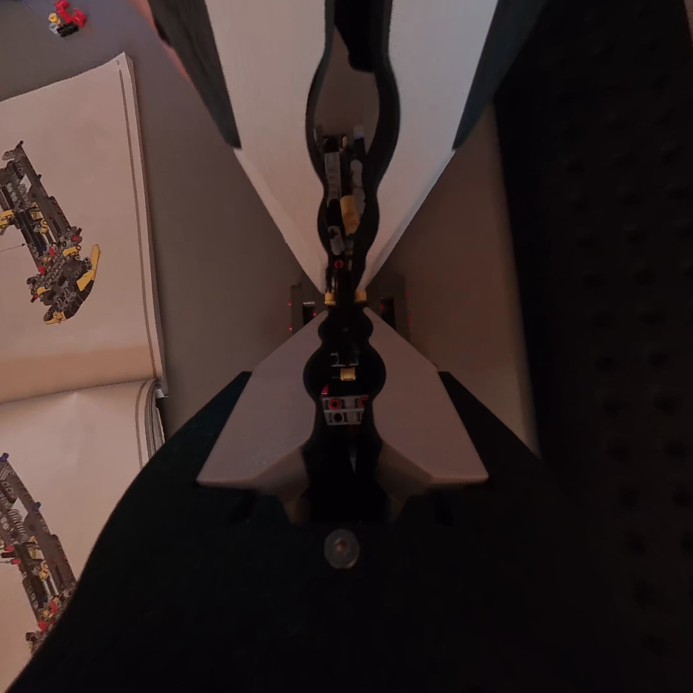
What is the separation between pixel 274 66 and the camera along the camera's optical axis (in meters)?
0.067

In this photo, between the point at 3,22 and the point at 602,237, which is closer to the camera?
the point at 602,237

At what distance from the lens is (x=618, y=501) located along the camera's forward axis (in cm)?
14.1

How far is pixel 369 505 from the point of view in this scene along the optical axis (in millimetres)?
167

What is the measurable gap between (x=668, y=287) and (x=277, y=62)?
0.653ft

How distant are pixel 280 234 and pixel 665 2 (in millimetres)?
254

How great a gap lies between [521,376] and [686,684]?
14.7 cm

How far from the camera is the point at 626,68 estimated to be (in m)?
0.161

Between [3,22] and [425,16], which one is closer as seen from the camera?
[425,16]

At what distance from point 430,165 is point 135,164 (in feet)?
0.795

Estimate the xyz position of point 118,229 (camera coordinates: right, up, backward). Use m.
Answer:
(-0.170, 0.087, -0.217)

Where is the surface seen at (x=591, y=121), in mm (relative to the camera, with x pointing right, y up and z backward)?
(136, 125, -161)

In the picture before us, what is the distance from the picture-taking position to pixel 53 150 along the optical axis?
0.233m

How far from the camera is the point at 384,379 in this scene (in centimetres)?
9.3

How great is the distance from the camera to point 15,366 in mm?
214

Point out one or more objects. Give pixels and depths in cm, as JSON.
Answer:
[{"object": "model", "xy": [343, 410], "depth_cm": 15.4}, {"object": "open instruction booklet", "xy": [75, 262], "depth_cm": 21.9}]

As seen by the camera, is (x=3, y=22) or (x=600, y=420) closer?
(x=600, y=420)

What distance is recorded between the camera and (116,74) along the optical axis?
0.757ft
